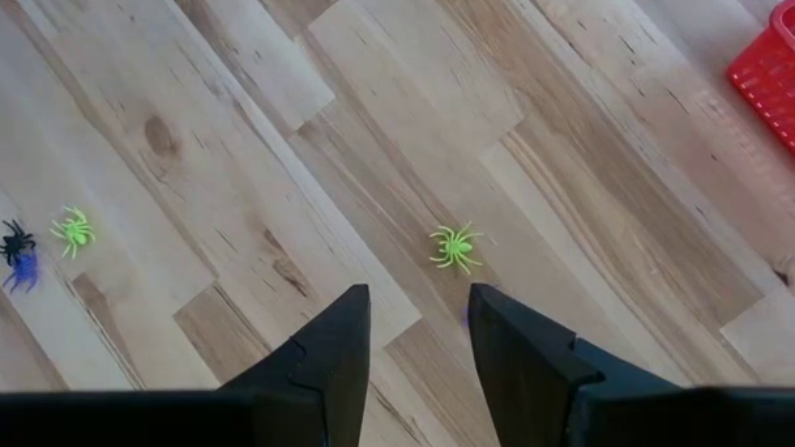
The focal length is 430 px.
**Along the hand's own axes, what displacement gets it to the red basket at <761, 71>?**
Right: 7.7 in; up: 2.2 in; forward: 5.9 in.

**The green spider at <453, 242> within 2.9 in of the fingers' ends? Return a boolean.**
False

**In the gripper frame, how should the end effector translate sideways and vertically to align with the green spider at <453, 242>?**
Right: 1.3 in; down: 1.8 in.

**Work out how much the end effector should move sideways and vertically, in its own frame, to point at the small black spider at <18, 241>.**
Left: 10.5 in; down: 2.2 in.

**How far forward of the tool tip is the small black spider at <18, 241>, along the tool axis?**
6.9 in.

